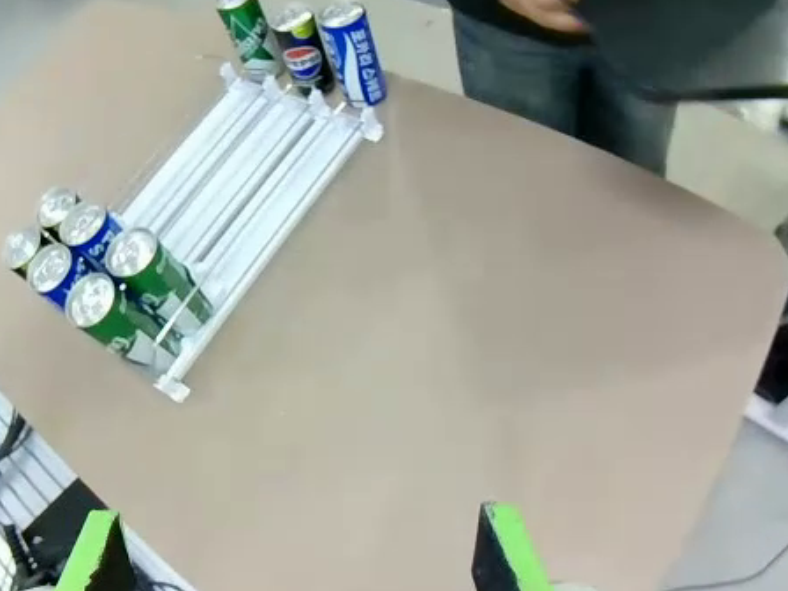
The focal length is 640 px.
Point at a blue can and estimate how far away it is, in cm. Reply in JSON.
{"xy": [343, 23], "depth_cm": 62.9}
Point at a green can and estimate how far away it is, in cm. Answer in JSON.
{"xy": [238, 6], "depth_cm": 69.0}
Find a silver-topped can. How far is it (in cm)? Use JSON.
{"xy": [90, 226], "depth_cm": 57.9}
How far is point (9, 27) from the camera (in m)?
2.903
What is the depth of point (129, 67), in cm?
90.5
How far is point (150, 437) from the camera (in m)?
0.630
